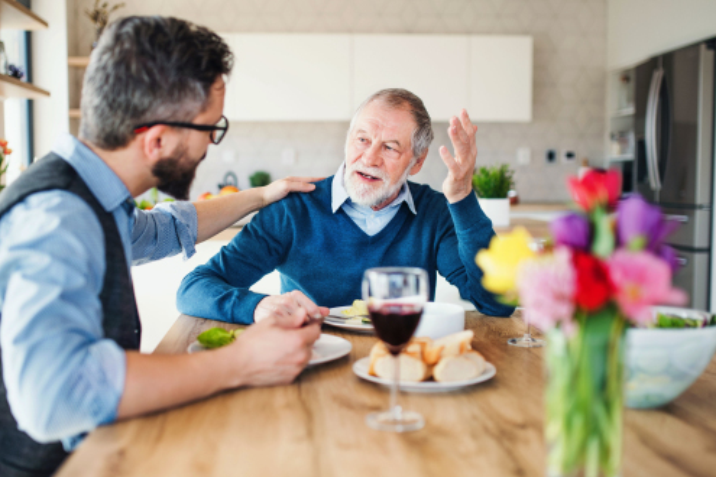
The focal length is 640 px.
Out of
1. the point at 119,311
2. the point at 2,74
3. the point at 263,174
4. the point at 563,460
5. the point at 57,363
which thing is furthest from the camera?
the point at 263,174

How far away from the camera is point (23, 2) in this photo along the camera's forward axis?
177 inches

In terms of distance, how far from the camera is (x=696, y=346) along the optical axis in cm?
82

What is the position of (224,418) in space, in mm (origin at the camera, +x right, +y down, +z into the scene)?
(-171, 231, 817)

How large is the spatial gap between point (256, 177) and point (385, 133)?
314 cm

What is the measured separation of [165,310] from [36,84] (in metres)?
2.68

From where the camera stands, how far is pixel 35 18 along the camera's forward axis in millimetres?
3348

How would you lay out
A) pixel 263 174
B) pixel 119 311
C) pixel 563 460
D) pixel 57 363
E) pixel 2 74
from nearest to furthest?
pixel 563 460
pixel 57 363
pixel 119 311
pixel 2 74
pixel 263 174

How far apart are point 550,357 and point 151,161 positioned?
2.48ft

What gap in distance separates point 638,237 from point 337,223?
1.35 metres

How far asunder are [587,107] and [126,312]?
5092 millimetres

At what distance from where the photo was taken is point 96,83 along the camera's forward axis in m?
1.01

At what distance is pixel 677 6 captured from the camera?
14.4 ft

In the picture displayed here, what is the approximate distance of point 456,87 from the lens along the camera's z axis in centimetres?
486

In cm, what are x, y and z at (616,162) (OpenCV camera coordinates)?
(208, -61, 529)

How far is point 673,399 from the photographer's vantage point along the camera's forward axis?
2.90 ft

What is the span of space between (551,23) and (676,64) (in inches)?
57.5

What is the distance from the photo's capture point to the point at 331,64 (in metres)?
4.77

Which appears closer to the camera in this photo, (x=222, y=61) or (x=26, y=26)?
(x=222, y=61)

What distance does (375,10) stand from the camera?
5105 millimetres

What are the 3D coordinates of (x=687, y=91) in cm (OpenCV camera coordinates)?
(197, -88, 395)

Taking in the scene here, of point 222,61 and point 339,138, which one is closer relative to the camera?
point 222,61

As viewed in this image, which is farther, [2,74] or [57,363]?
[2,74]
